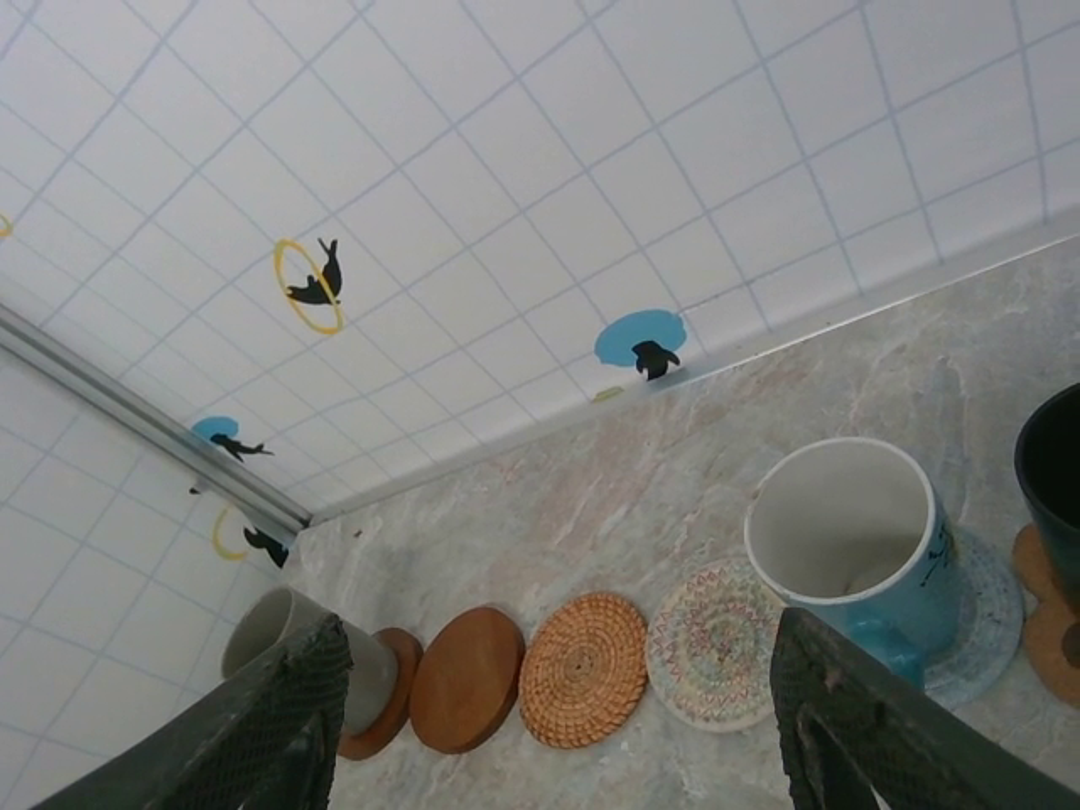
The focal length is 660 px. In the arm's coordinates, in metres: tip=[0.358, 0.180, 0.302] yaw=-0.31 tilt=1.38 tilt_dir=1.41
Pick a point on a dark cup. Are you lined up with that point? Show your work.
Dark cup: pixel (1048, 446)
Going straight down, the gripper lands: below the image
Error right in the image ≈ 0.103 m
Error up in the image ≈ 0.150 m
Image right, in the arm's axes = (cos(yaw), sin(yaw)) = (cos(-0.31), sin(-0.31)) = (0.952, -0.305)
Image up, in the arm's axes = (-sin(yaw), cos(yaw)) = (0.305, 0.952)
Move = error right × image right + error up × image up = 0.103 × (0.952, -0.305) + 0.150 × (0.305, 0.952) = (0.144, 0.111) m
Target = tip + move = (0.358, 0.180) + (0.144, 0.111) = (0.502, 0.291) m
Distance to move = √(0.144² + 0.111²) = 0.182 m
Lined up (within 0.02 m)? 0.182 ≥ 0.02, so no
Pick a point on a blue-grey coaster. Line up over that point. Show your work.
Blue-grey coaster: pixel (966, 670)
Going straight down, the gripper lands: below the image
Error right in the image ≈ 0.030 m
Error up in the image ≈ 0.108 m
Image right, in the arm's axes = (cos(yaw), sin(yaw)) = (cos(-0.31), sin(-0.31)) = (0.952, -0.305)
Image up, in the arm's axes = (-sin(yaw), cos(yaw)) = (0.305, 0.952)
Move = error right × image right + error up × image up = 0.030 × (0.952, -0.305) + 0.108 × (0.305, 0.952) = (0.061, 0.094) m
Target = tip + move = (0.358, 0.180) + (0.061, 0.094) = (0.419, 0.274) m
Distance to move = √(0.061² + 0.094²) = 0.112 m
Already lined up (within 0.02 m)? 0.112 ≥ 0.02, so no
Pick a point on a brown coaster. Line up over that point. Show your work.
Brown coaster: pixel (583, 670)
Going straight down, the gripper lands: below the image
Error right in the image ≈ -0.187 m
Error up in the image ≈ 0.178 m
Image right, in the arm's axes = (cos(yaw), sin(yaw)) = (cos(-0.31), sin(-0.31)) = (0.952, -0.305)
Image up, in the arm's axes = (-sin(yaw), cos(yaw)) = (0.305, 0.952)
Move = error right × image right + error up × image up = -0.187 × (0.952, -0.305) + 0.178 × (0.305, 0.952) = (-0.124, 0.226) m
Target = tip + move = (0.358, 0.180) + (-0.124, 0.226) = (0.234, 0.406) m
Distance to move = √((-0.124)² + 0.226²) = 0.258 m
Already lined up (within 0.02 m)? 0.258 ≥ 0.02, so no
